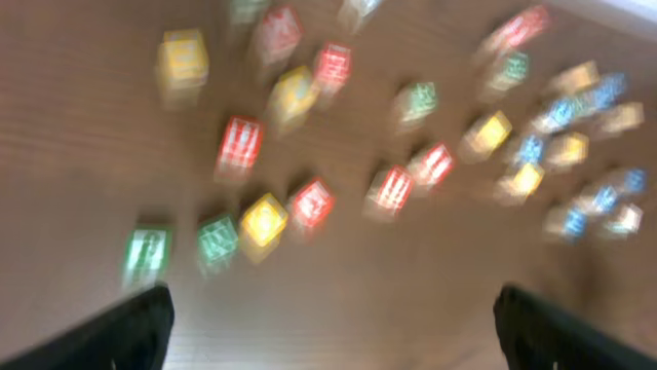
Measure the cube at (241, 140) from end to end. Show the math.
Physical span ≈ 6.0 cm
Opposite edges: (231, 177), (248, 117)
Apparent span = sqrt((248 - 231)^2 + (177 - 117)^2) = 62 px
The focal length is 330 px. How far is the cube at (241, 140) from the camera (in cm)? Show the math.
Distance = focal length * physical span / apparent span = 330 * 6.0 / 62 = 31.9 cm
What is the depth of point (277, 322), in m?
0.32
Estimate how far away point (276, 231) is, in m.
0.30
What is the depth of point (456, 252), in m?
0.40
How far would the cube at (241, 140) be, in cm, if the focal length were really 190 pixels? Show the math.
Distance = focal length * physical span / apparent span = 190 * 6.0 / 62 = 18.4 cm
